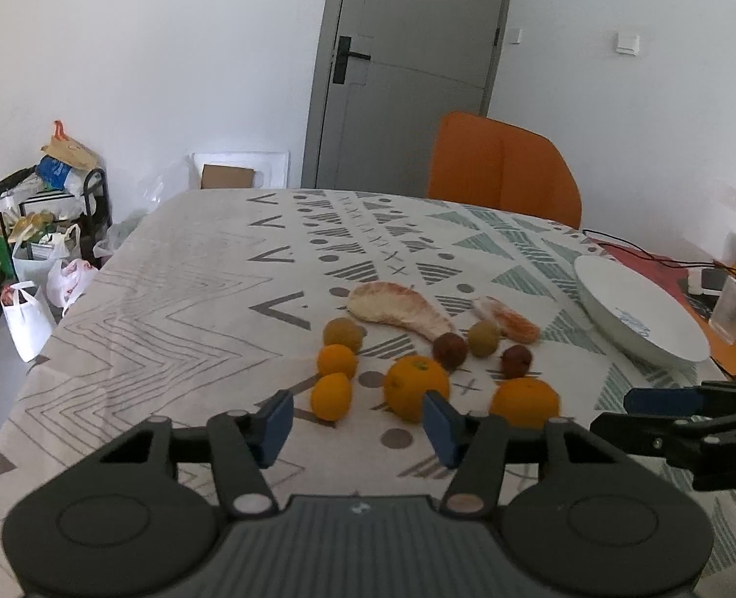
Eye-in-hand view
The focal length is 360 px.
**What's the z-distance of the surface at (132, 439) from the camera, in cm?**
around 7.5 cm

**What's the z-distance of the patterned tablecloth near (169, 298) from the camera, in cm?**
around 25.5 cm

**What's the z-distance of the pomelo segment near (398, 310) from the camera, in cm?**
around 27.7 cm

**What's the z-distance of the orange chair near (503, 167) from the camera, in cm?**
around 85.5 cm

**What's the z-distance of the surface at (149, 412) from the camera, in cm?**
around 17.1 cm

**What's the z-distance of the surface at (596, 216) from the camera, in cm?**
around 106.3 cm

